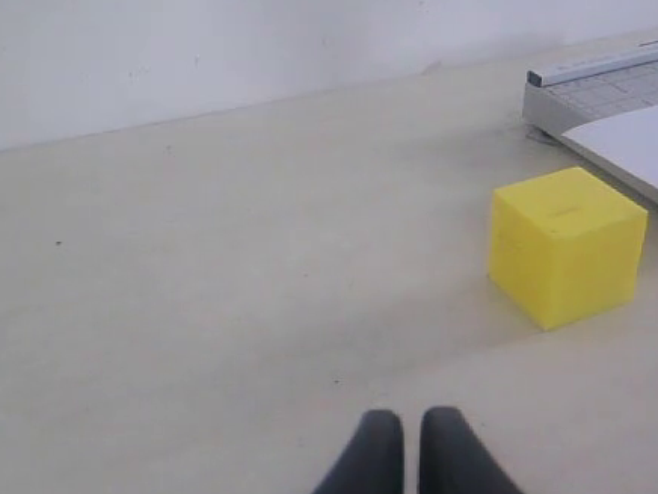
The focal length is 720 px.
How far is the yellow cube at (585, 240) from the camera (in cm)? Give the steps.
Physical size ≈ 9.0 cm
Endpoints: (490, 268), (645, 224)
Size in pixels = √((645 − 490)² + (268 − 224)²) = 161 px
Depth = focal length × physical size / size in pixels = 720 × 9.0 / 161 = 40.2 cm
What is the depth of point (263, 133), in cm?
60.4
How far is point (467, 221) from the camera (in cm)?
49.4
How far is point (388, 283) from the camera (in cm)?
44.0
